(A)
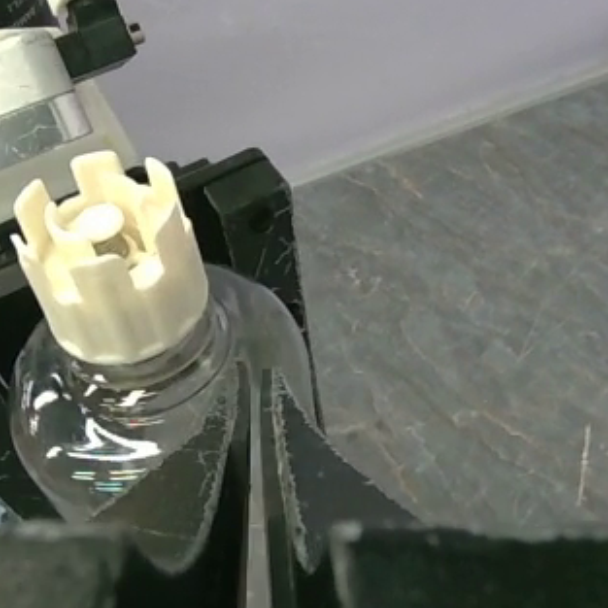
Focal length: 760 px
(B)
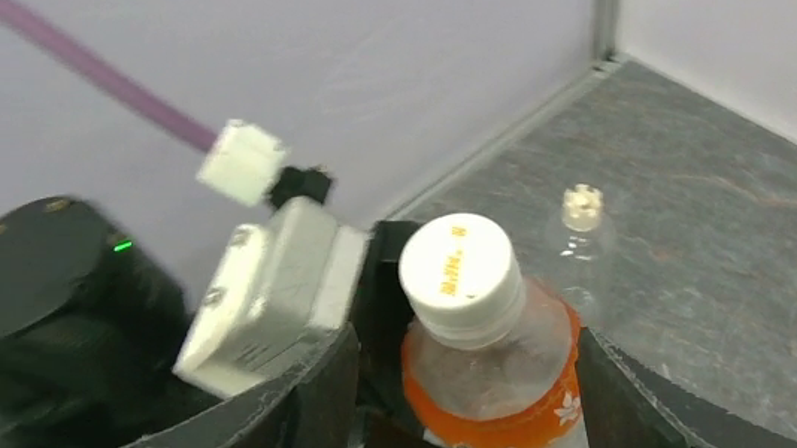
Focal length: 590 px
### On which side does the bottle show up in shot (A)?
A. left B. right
A.

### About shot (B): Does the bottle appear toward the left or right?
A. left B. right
B.

